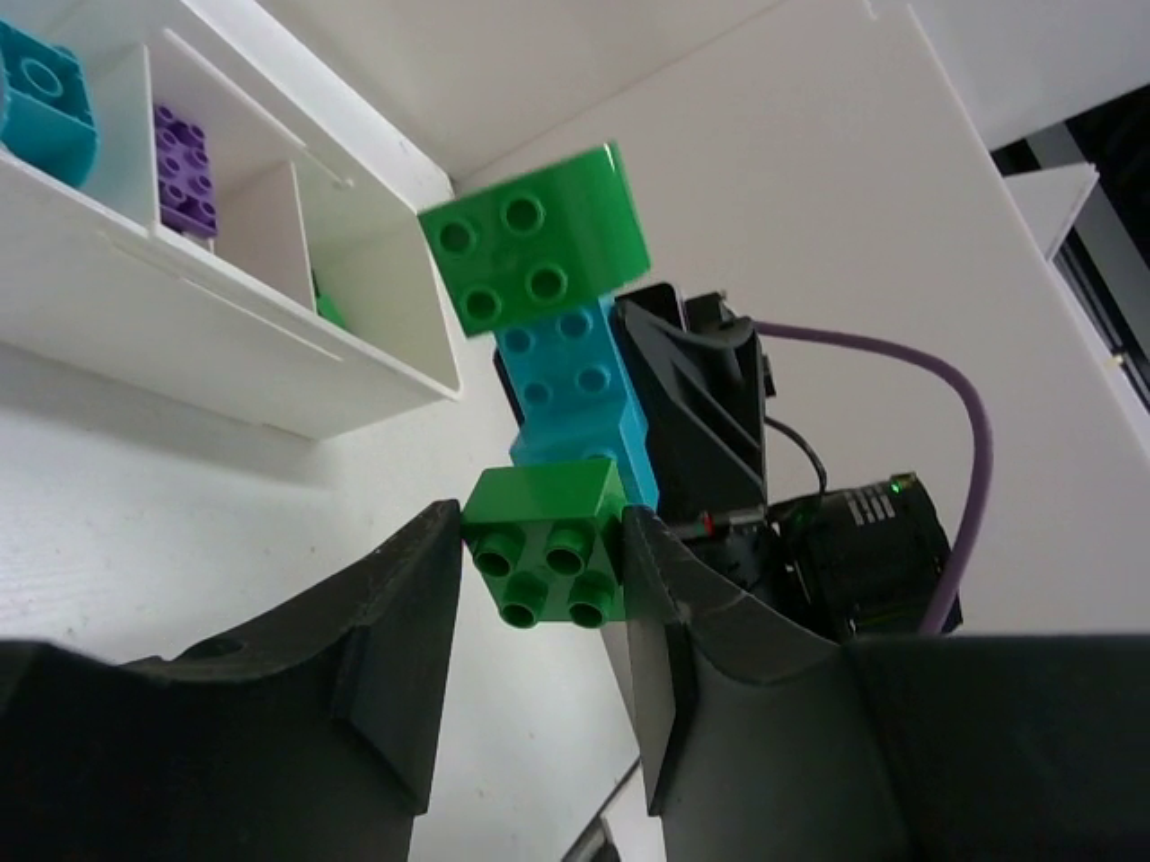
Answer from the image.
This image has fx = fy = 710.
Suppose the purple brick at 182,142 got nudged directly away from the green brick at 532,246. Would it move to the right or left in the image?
Left.
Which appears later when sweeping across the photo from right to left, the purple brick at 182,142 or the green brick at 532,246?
The purple brick.
